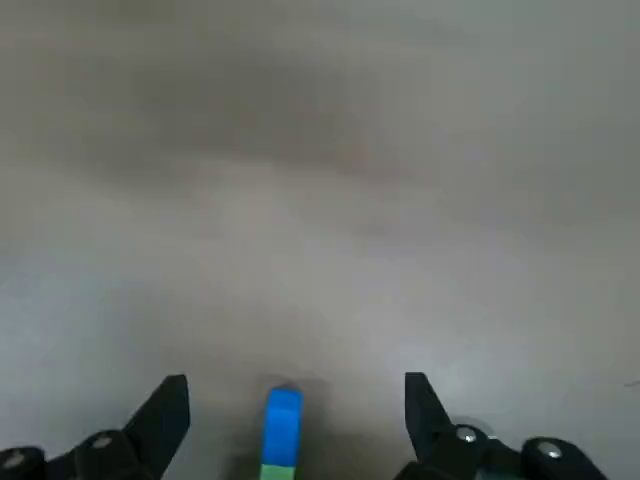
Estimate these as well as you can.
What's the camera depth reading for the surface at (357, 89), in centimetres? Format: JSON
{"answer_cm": 20.3}
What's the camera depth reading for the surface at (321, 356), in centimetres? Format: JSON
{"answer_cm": 23.3}
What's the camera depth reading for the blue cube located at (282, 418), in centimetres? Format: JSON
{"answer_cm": 21.0}
